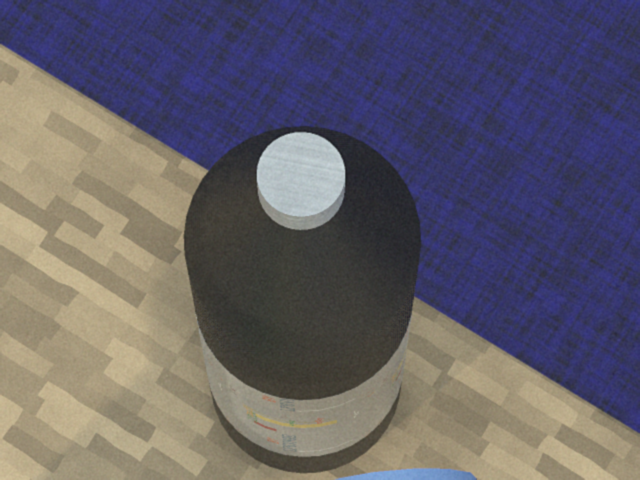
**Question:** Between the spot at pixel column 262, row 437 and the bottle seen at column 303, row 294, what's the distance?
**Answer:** 7.9 inches

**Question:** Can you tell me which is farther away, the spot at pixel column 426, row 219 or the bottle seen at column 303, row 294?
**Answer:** the spot at pixel column 426, row 219

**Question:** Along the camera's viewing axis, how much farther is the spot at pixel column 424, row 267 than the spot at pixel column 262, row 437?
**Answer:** 39.3 inches

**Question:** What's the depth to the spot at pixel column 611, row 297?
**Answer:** 81.0 inches

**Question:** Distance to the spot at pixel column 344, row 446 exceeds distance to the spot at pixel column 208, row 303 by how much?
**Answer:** 7.0 inches

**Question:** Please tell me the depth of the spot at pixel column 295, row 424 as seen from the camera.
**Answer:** 40.2 inches

